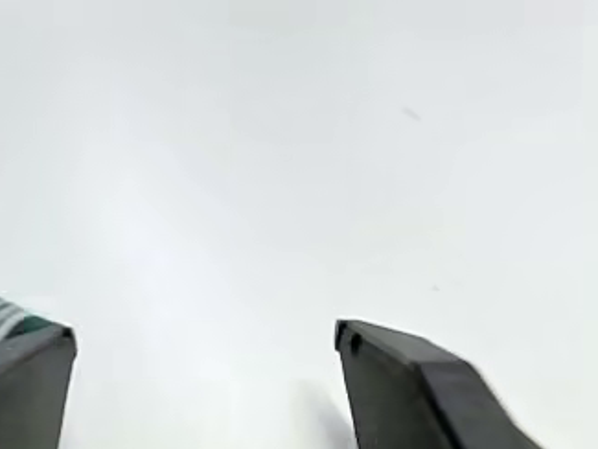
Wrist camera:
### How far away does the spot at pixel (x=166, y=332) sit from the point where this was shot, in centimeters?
13.0 centimeters

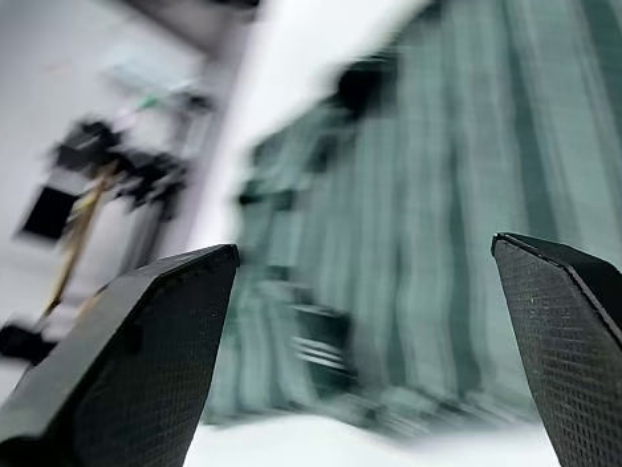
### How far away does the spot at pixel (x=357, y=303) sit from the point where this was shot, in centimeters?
26.1 centimeters

